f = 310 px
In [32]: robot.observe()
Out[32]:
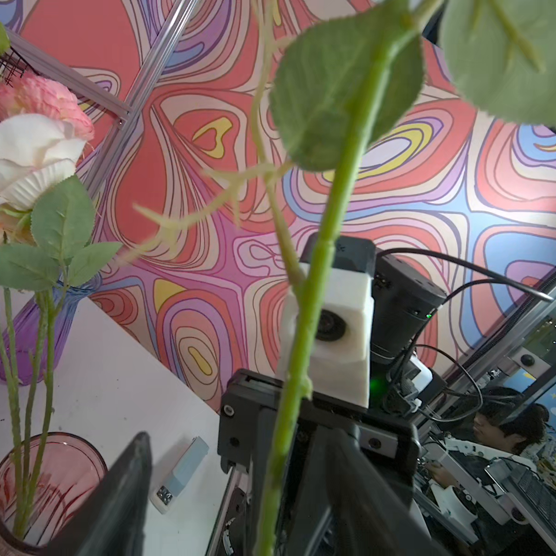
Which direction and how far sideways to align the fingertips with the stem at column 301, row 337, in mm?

Right by 19 mm.

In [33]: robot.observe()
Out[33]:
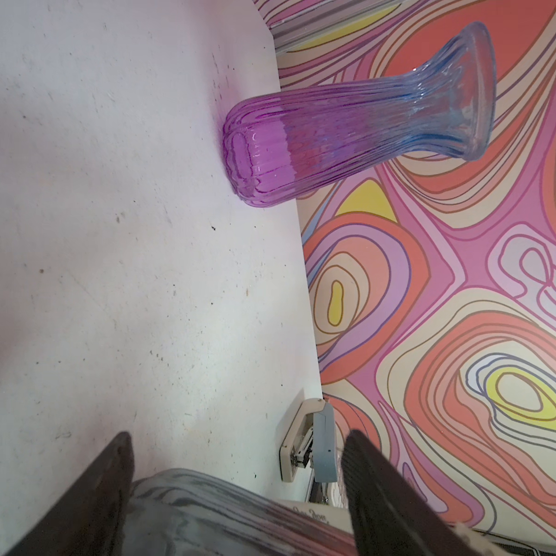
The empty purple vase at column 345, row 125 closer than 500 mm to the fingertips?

Yep.

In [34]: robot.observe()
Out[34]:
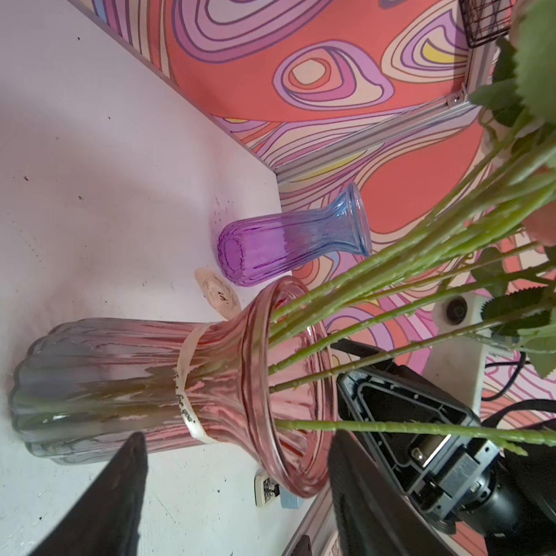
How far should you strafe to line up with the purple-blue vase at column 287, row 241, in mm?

Right by 79 mm.

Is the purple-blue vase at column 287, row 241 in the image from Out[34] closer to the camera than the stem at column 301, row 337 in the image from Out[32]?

Nope.

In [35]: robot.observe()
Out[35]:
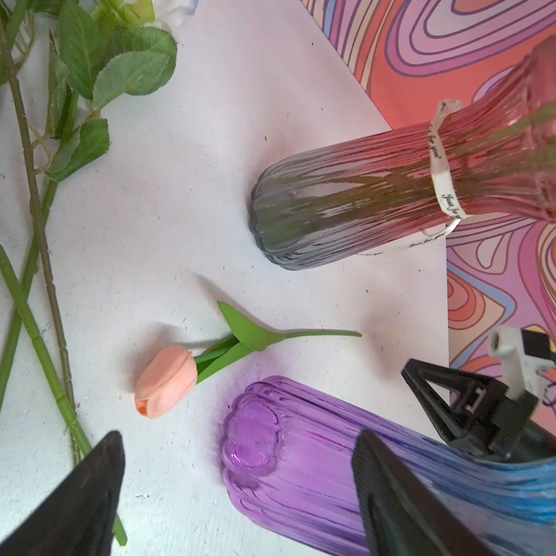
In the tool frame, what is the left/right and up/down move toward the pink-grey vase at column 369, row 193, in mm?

Right by 97 mm and up by 35 mm.

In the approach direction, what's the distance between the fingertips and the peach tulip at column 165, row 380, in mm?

89 mm.

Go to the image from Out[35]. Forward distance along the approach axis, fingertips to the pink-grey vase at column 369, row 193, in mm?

164 mm.

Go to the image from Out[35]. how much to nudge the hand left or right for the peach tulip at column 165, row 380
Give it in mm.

Left by 45 mm.

